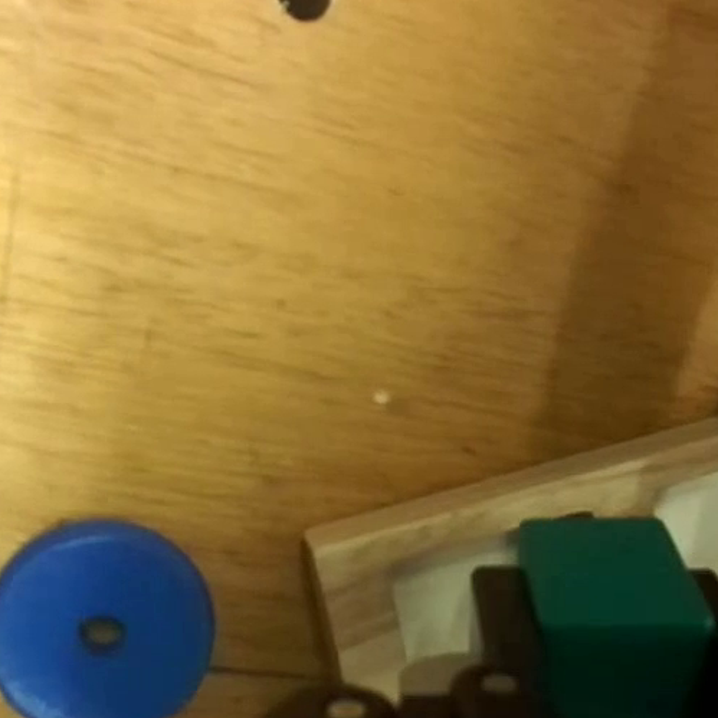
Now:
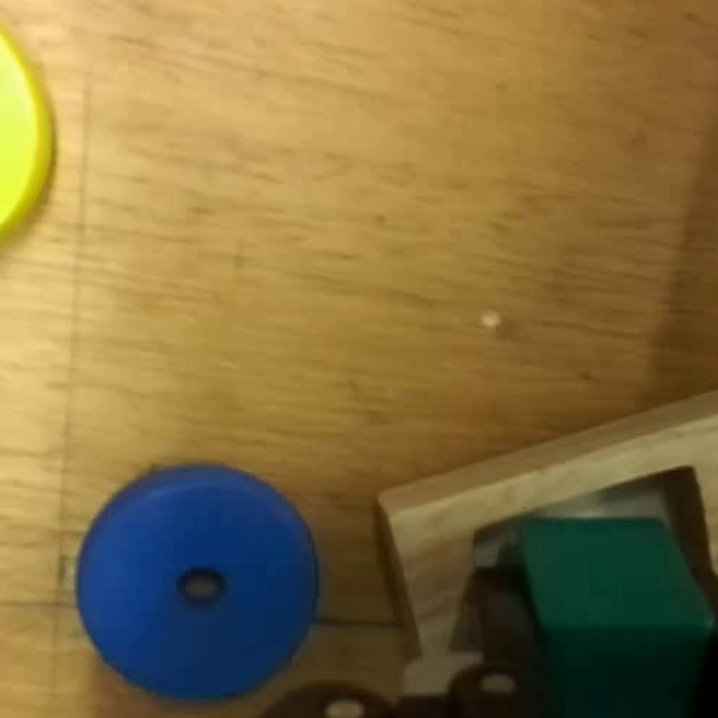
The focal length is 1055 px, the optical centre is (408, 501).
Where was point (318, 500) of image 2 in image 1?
[216, 556]
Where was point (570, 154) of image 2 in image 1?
[455, 252]
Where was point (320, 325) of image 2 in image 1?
[222, 396]
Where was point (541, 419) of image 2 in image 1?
[426, 488]
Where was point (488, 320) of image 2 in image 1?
[379, 397]
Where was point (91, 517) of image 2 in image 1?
[0, 565]
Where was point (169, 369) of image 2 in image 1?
[80, 430]
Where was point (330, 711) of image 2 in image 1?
on the gripper
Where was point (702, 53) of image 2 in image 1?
[574, 170]
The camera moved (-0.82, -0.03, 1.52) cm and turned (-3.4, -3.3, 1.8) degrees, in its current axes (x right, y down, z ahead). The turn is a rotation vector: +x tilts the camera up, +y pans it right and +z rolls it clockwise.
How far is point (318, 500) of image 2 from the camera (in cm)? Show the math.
In image 1: (216, 556)
Lens distortion: small
Corrected for the turn = (216, 556) rotated by (3.4, 3.3, -1.8) degrees = (279, 498)
Parallax in x = 279 − 318 = -39 px
Pixels from centre = 279 − 408 = -129 px
Depth = (focal length × move right − pixels from centre × move ahead) / parallax = (1055 × (-0.82) − (-129) × 1.52) / (-39) = (-865.1 − (-196.08)) / (-39) = -669.02 / (-39) = 17.2 cm
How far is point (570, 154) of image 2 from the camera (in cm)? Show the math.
In image 1: (455, 252)
Lens distortion: small
Corrected for the turn = (455, 252) rotated by (3.4, 3.3, -1.8) degrees = (508, 181)
Parallax in x = 508 − 570 = -62 px
Pixels from centre = 508 − 408 = 100 px
Depth = (focal length × move right − pixels from centre × move ahead) / parallax = (1055 × (-0.82) − 100 × 1.52) / (-62) = (-865.1 − 152) / (-62) = -1017.1 / (-62) = 16.4 cm
